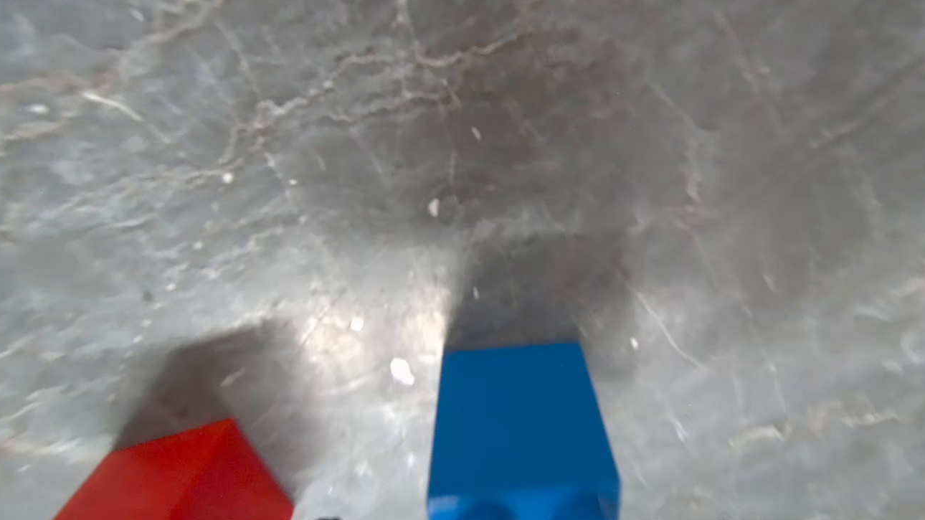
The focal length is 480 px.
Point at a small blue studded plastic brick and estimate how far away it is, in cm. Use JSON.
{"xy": [523, 494], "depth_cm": 7.9}
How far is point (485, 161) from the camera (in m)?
0.093
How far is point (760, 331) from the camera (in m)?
0.115
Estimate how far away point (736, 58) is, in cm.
8.8
